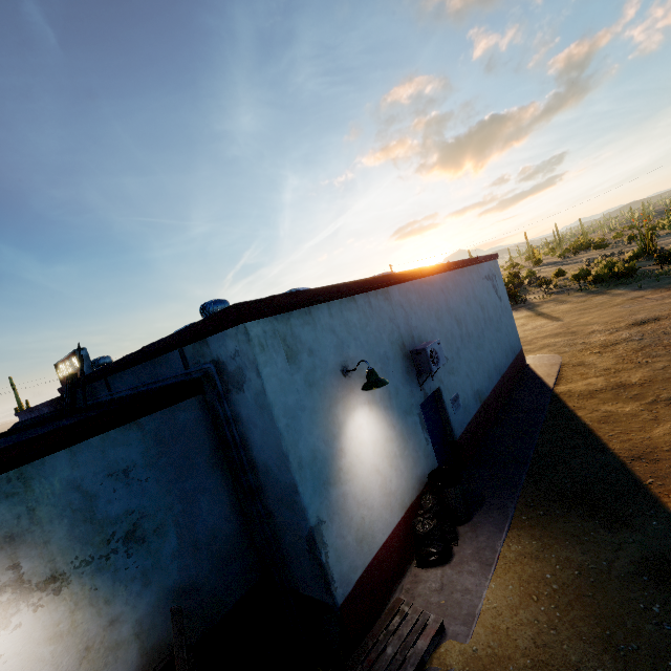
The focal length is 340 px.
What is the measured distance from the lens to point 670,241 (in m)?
46.2

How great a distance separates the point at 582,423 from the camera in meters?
8.72

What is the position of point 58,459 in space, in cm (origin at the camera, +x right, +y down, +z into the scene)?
(-326, 146, 394)

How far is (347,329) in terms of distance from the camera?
5.88m

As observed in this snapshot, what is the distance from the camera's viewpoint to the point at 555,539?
5508 mm

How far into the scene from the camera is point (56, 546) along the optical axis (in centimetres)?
378

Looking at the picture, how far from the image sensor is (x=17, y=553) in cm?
355

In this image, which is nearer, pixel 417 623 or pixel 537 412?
pixel 417 623

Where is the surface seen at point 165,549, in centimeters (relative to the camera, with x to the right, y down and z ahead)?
(-232, 292, 456)

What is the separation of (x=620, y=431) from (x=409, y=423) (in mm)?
5327

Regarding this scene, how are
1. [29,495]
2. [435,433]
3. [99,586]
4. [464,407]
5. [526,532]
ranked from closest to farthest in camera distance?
[29,495]
[99,586]
[526,532]
[435,433]
[464,407]

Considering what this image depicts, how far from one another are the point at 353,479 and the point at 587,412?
7.66 meters

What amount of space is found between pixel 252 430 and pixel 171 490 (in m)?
1.42

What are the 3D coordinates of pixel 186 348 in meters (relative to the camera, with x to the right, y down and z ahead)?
(-2.40, 0.21, 5.39)

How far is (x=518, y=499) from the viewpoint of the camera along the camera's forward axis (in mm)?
6680

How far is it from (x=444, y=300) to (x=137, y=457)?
788cm

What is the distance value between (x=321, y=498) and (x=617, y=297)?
90.3 feet

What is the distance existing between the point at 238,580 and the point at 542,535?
5.04 meters

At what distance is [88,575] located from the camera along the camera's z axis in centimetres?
394

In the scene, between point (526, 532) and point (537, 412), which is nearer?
point (526, 532)

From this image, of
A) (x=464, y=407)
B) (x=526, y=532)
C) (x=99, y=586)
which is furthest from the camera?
(x=464, y=407)

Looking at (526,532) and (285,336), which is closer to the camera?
(285,336)

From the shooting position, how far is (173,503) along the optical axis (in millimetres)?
4750
